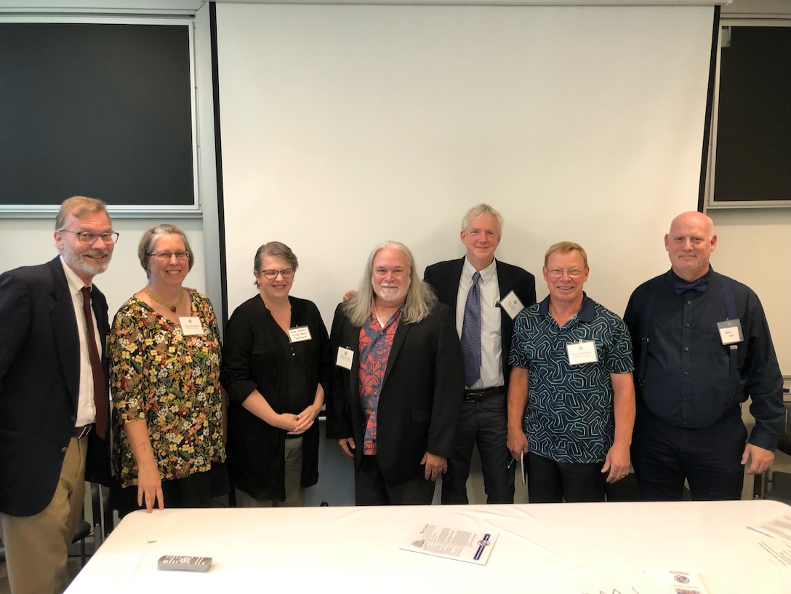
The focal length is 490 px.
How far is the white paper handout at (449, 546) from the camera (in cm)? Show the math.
Edges: (409, 536), (492, 550)
Actual size ≈ 25.4 cm
Apparent size = sqrt((492 - 409)^2 + (550 - 536)^2) = 84 px
Depth = focal length * actual size / apparent size = 490 * 25.4 / 84 = 148.2 cm
